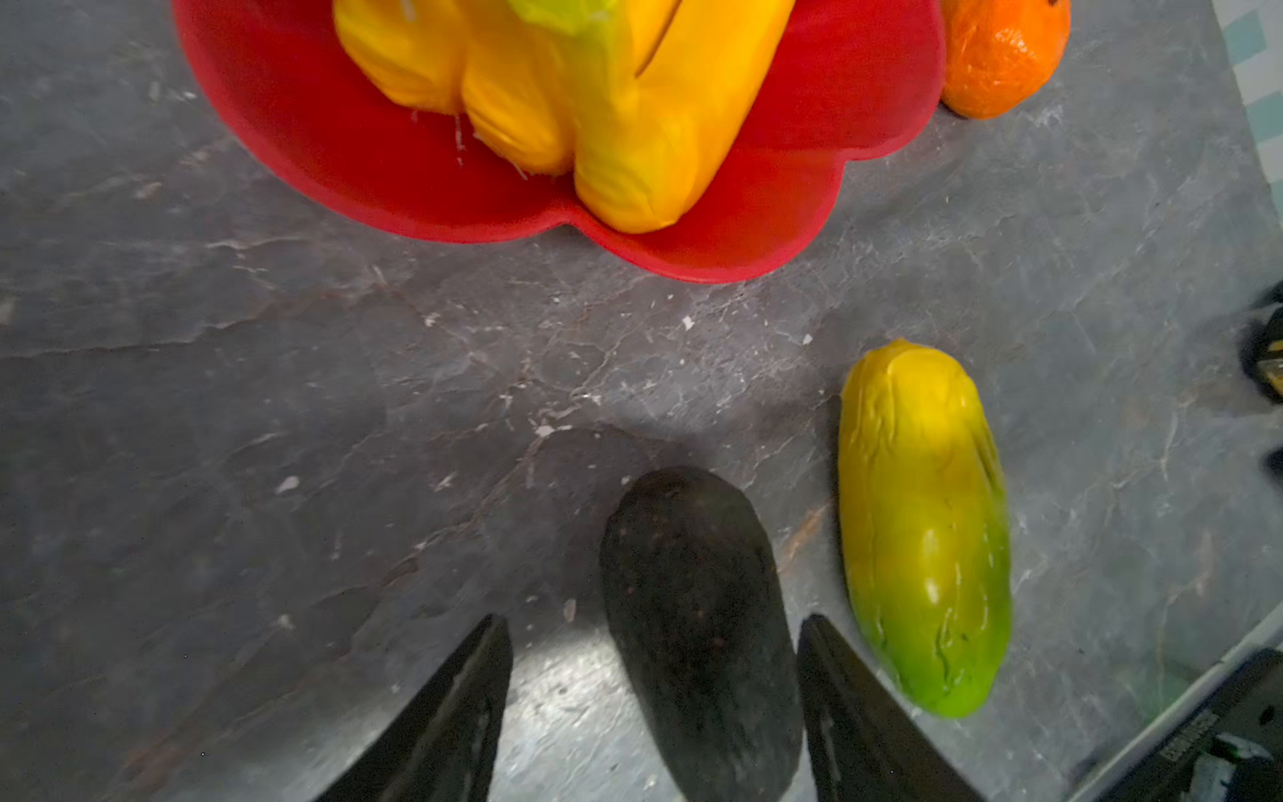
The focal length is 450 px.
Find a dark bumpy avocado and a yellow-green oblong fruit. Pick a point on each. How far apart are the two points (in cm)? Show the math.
Dark bumpy avocado: pixel (688, 563), depth ≈ 11.1 cm
Yellow-green oblong fruit: pixel (919, 472), depth ≈ 14.2 cm
Offset in the image plane ≈ 7.8 cm
Depth offset = 14.2 - 11.1 = 3.1 cm
Distance = sqrt(offset in the image plane^2 + depth offset^2) = sqrt(7.8^2 + 3.1^2) = 8.4 cm
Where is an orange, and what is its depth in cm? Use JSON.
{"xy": [1004, 37], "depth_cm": 19.0}
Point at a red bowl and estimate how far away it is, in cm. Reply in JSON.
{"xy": [848, 95], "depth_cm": 15.9}
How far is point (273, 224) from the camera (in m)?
0.132
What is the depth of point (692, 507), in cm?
11.7
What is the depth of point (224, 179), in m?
0.129
